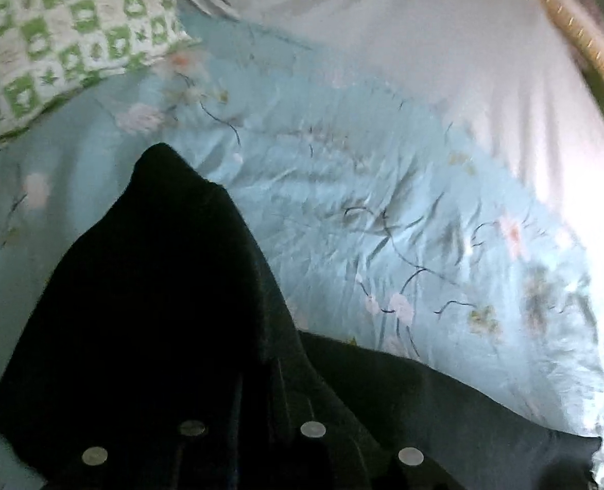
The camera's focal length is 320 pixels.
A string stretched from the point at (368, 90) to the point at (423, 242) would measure 288 mm.
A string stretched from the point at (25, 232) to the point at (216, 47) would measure 413 mm.
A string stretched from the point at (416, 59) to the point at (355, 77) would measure 130 mm.
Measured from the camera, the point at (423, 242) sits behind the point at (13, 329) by 228 mm.
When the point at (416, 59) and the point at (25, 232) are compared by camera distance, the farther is the point at (416, 59).
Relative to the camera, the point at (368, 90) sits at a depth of 493 mm.
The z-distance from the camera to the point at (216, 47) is 434 mm.
